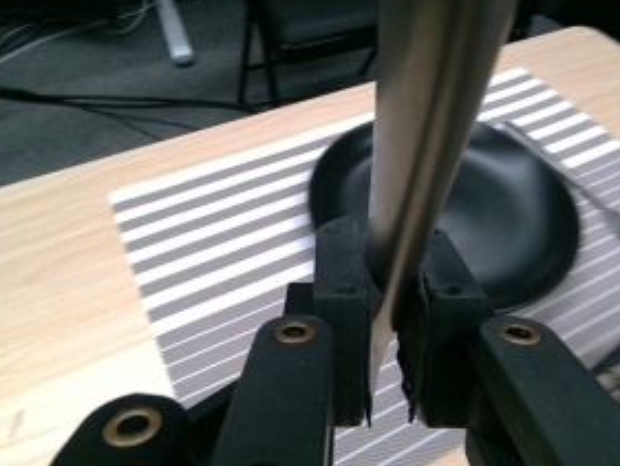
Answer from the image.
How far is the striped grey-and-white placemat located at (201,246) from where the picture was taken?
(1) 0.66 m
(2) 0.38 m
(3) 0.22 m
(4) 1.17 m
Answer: 2
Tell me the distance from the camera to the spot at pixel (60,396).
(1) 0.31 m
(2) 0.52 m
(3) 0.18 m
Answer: 1
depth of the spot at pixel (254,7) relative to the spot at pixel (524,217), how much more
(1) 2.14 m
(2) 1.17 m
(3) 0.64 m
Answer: 3
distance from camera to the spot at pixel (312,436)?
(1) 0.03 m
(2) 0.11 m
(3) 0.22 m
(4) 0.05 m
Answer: 4
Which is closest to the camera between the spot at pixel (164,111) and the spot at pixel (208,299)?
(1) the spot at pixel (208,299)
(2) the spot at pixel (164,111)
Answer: 1
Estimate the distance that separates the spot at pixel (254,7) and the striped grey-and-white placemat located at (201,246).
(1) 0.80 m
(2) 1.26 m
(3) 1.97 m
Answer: 1
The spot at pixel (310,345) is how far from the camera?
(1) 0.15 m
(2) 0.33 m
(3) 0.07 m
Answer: 3
